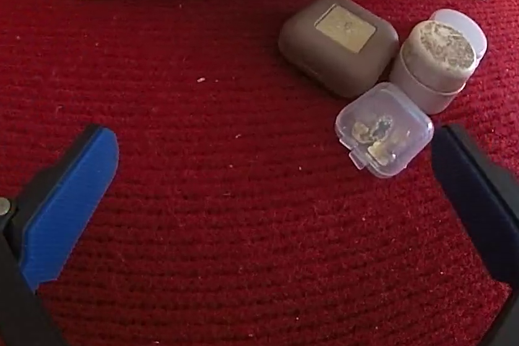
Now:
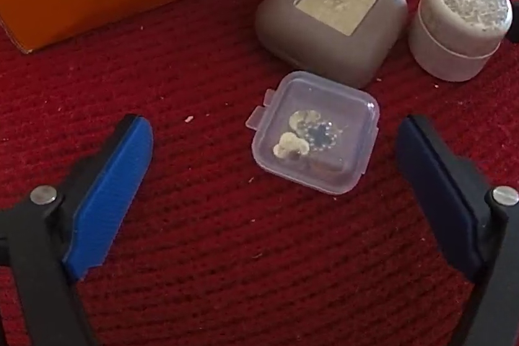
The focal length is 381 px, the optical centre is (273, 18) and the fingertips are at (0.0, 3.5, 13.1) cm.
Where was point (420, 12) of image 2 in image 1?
[403, 47]
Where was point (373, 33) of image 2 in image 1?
[373, 55]
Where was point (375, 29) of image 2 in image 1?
[374, 53]
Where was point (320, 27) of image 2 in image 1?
[331, 43]
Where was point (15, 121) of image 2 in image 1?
[55, 44]
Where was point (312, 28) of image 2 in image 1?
[323, 42]
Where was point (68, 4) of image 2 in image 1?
out of view
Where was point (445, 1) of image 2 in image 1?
[422, 41]
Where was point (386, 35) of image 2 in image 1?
[382, 60]
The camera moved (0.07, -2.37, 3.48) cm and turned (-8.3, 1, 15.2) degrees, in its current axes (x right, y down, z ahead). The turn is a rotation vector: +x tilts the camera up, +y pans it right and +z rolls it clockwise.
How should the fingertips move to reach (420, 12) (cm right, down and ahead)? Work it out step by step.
In image 1: (403, 47)
Lens distortion: small
With the camera's turn undone = (403, 47) rotated by (8.3, -1, -15.2) degrees = (392, -42)
Shift in y = -42 − 12 = -54 px
Pixels from centre = -42 − 18 = -60 px
Depth = (focal length × move down − pixels from centre × move ahead) ÷ shift = (381 × (-2.37) − (-60) × 3.48) ÷ (-54) = (-902.97 − (-208.8)) ÷ (-54) = -694.17 ÷ (-54) = 12.9 cm
Right of the camera ≈ 5.3 cm
Down from the camera ≈ -0.2 cm
Offset = (right, down, depth) − fingertips = (5.3, -0.2, 12.9) − (0.0, 3.5, 13.1) = (5.3, -3.7, -0.2) cm
Between the fingers? no
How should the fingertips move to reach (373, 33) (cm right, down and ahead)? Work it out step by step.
In image 1: (373, 55)
Lens distortion: small
With the camera's turn undone = (373, 55) rotated by (8.3, -1, -15.2) degrees = (365, -26)
Shift in y = -26 − 33 = -59 px
Pixels from centre = -26 − 18 = -44 px
Depth = (focal length × move down − pixels from centre × move ahead) ÷ shift = (381 × (-2.37) − (-44) × 3.48) ÷ (-59) = (-902.97 − (-153.12)) ÷ (-59) = -749.85 ÷ (-59) = 12.7 cm
Right of the camera = (x − centre x) × depth ÷ focal length = (373 − 273) × 12.7 ÷ 381 = 3.3 cm
Down from the camera = (y − centre y) × depth ÷ focal length = (33 − 18) × 12.7 ÷ 381 = 0.5 cm
Offset = (right, down, depth) − fingertips = (3.3, 0.5, 12.7) − (0.0, 3.5, 13.1) = (3.3, -3.0, -0.4) cm
Between the fingers? no
